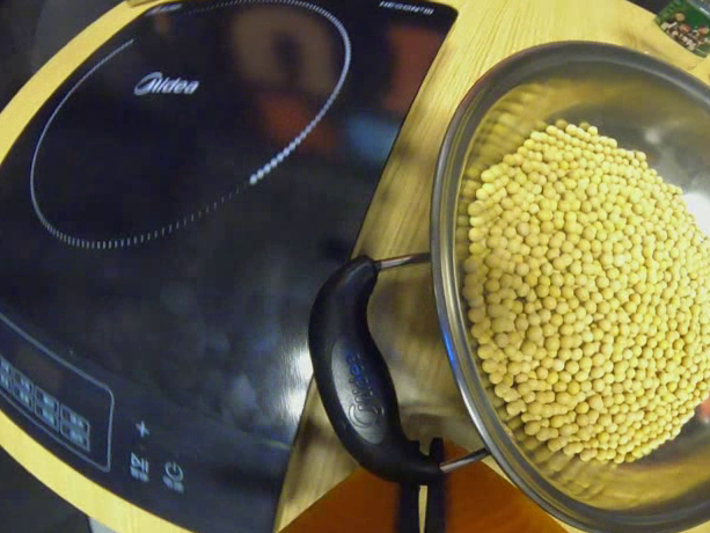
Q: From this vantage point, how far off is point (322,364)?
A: 10.0 cm
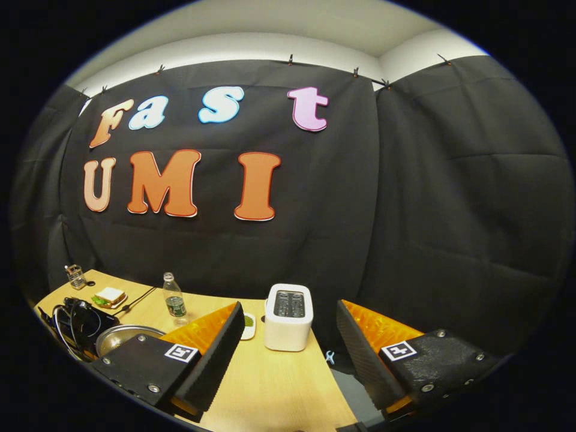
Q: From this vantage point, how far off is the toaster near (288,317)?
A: 37.0 cm
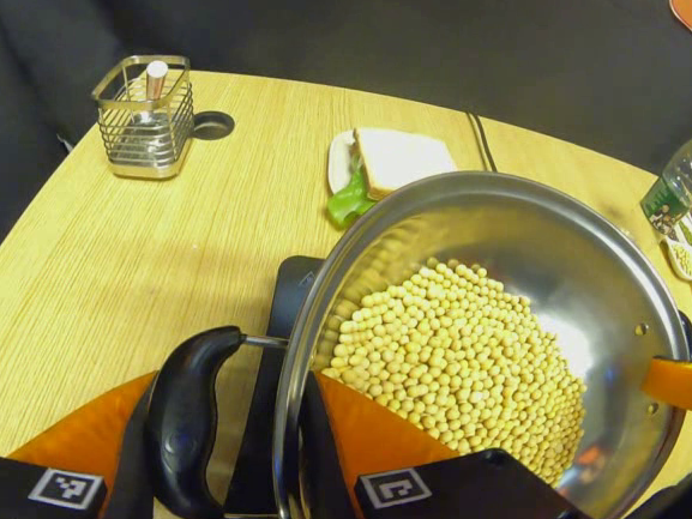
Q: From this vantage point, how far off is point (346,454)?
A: 10.2 cm
